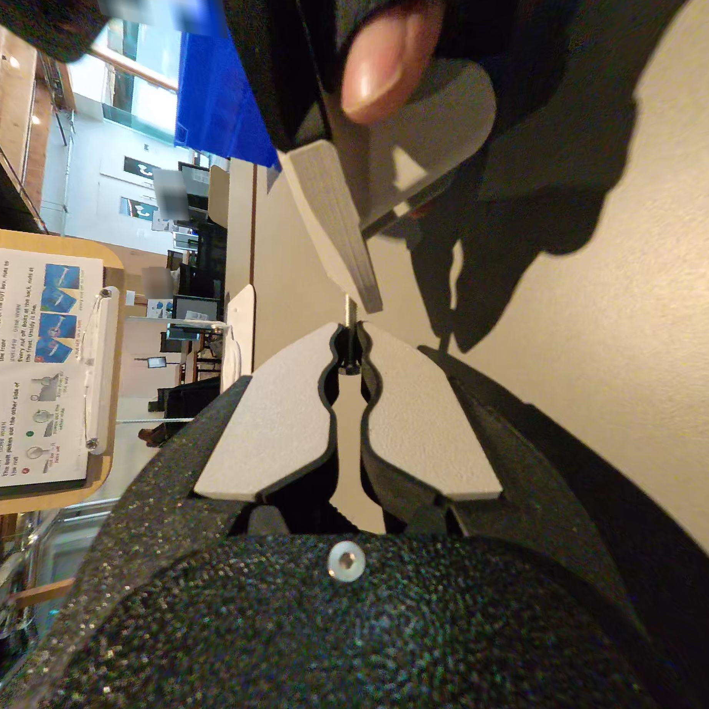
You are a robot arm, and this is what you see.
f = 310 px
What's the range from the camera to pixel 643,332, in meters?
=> 0.089m
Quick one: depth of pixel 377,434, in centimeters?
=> 7.8cm
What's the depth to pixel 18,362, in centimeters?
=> 36.5cm
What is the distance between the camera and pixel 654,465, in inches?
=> 3.4in
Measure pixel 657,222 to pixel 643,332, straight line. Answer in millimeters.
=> 31mm
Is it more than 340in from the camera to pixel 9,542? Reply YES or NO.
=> NO
